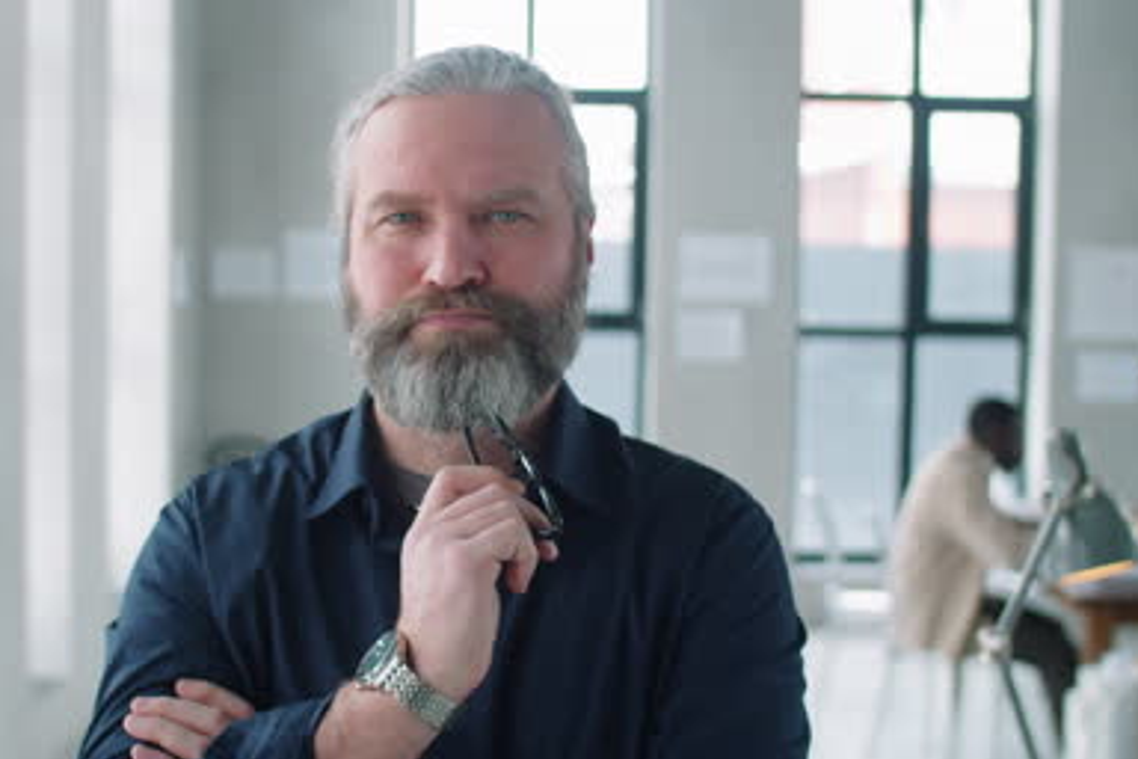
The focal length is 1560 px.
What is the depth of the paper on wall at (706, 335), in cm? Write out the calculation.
Endpoints: (675, 335), (746, 335)
True span ≈ 31.7 cm
Span in pixels = 746 - 675 = 71 px
Distance from the camera = focal length · true span / span in pixels = 1560 · 31.7 / 71 = 696.5 cm
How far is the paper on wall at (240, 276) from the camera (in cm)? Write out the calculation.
Endpoints: (209, 273), (278, 273)
True span ≈ 29.8 cm
Span in pixels = 278 - 209 = 69 px
Distance from the camera = focal length · true span / span in pixels = 1560 · 29.8 / 69 = 673.7 cm
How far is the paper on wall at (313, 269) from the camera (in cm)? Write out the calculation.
Endpoints: (309, 228), (309, 300)
True span ≈ 31.1 cm
Span in pixels = 300 - 228 = 72 px
Distance from the camera = focal length · true span / span in pixels = 1560 · 31.1 / 72 = 673.8 cm
